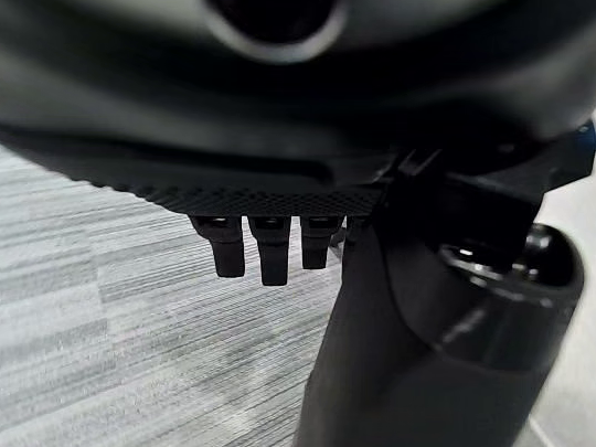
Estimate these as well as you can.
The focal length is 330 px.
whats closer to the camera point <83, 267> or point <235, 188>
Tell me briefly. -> In the comparison between point <83, 267> and point <235, 188>, the closer to the camera is point <235, 188>.
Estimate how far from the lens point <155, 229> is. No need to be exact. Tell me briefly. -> From where the picture was taken, point <155, 229> is about 607 mm away.
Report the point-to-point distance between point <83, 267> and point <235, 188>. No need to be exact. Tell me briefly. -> distance from point <83, 267> to point <235, 188> is roughly 591 mm
